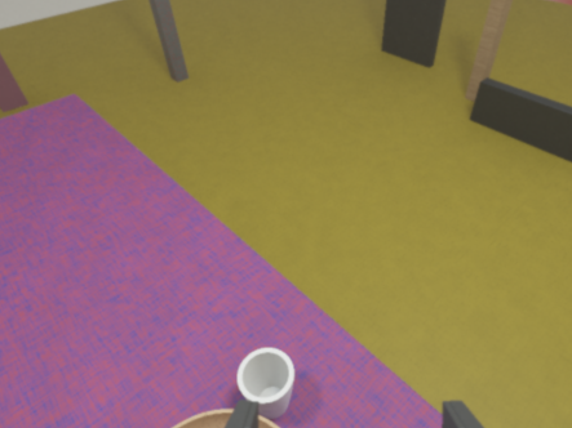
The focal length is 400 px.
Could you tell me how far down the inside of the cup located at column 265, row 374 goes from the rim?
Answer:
Approximately 54 mm.
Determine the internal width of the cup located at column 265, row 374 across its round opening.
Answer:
Approximately 38 mm.
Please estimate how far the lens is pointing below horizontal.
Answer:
Approximately 44°.
